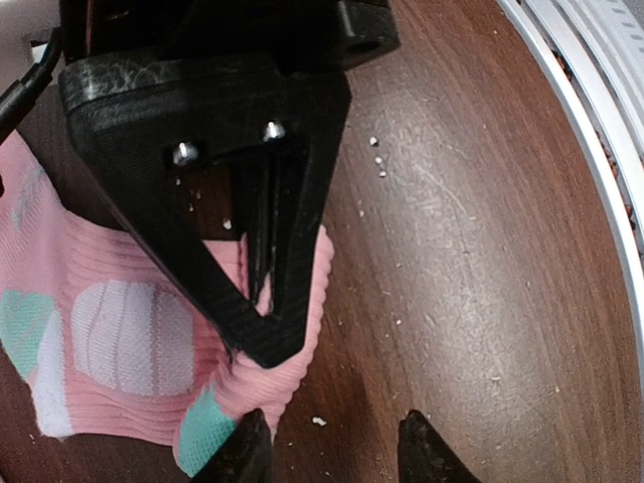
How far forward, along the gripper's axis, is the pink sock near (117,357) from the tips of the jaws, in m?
0.014 m
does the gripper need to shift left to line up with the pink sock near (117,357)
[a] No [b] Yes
[b] Yes
